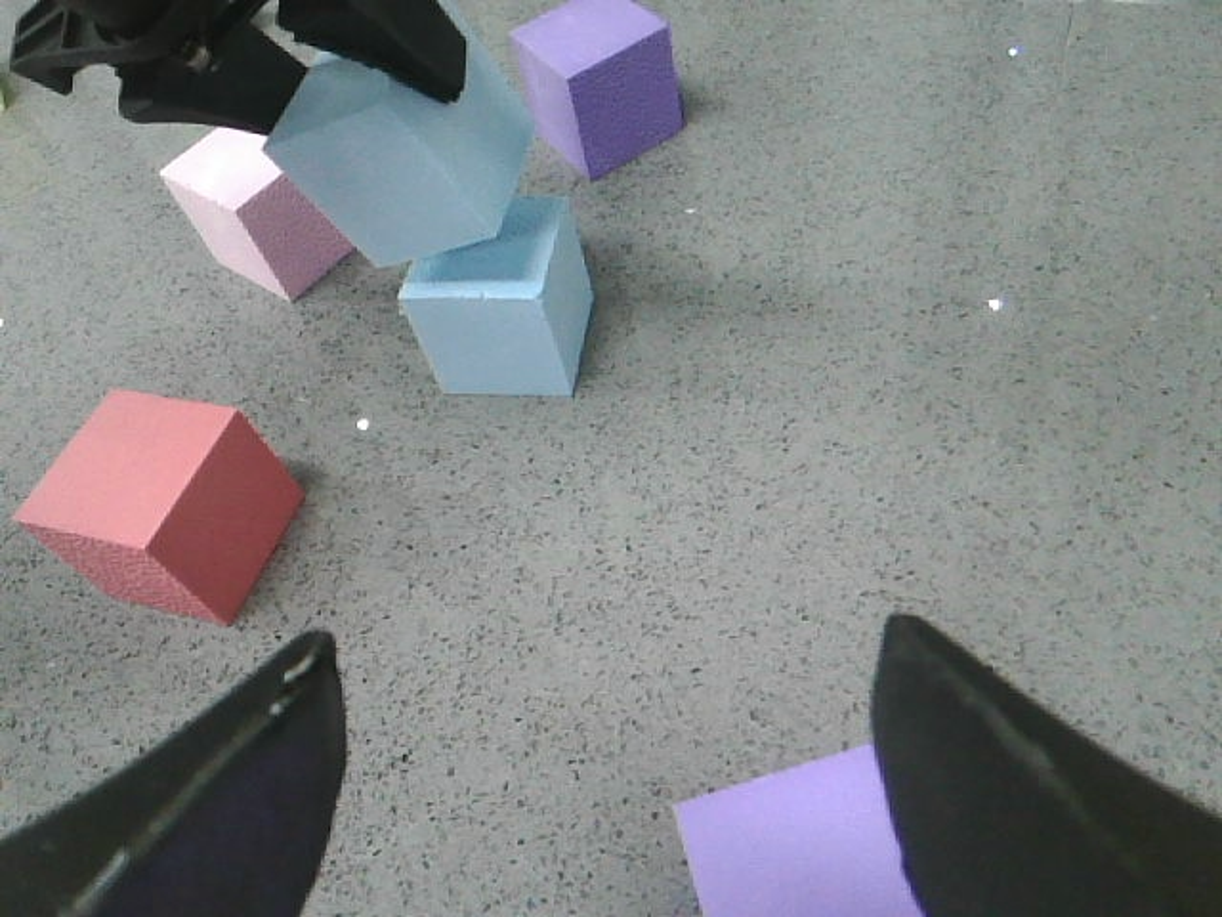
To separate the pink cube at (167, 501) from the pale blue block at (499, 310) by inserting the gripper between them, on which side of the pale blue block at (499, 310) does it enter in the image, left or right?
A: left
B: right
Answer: A
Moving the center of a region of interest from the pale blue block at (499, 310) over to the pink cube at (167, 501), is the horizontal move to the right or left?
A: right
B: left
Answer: B
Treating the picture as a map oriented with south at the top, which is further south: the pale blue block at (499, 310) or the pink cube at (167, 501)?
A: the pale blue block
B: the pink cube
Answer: A
